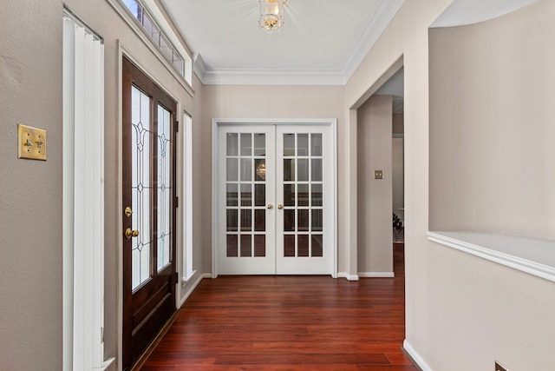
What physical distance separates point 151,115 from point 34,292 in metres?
1.47

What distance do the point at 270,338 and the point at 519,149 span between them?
6.70 ft

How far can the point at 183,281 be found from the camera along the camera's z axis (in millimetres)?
3006

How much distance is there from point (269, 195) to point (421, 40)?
2506 millimetres

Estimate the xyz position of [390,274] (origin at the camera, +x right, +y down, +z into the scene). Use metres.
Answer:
(1.45, 1.14, 3.85)

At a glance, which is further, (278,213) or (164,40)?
(278,213)

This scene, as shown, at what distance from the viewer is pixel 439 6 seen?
1647 millimetres

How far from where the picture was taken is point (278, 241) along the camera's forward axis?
3.93 m

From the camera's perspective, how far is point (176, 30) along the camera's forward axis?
107 inches

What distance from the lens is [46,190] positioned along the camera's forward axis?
118 centimetres

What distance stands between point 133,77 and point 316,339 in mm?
2256

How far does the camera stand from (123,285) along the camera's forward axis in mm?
1774

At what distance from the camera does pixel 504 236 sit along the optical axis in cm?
160

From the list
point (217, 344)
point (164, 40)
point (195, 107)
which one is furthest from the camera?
point (195, 107)

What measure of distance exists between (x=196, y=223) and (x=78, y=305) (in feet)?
6.35

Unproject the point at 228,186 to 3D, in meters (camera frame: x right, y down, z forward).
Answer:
(-0.64, 0.01, 3.91)

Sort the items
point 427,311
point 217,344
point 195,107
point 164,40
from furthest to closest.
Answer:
point 195,107 → point 164,40 → point 217,344 → point 427,311

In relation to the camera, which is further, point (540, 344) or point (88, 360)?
point (88, 360)

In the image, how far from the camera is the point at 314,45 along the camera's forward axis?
3.05 metres

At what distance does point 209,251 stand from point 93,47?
2.76 m

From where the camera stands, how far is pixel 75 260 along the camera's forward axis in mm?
1520

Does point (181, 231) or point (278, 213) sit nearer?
point (181, 231)

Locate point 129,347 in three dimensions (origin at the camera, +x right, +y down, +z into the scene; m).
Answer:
(-0.92, 1.01, 1.87)
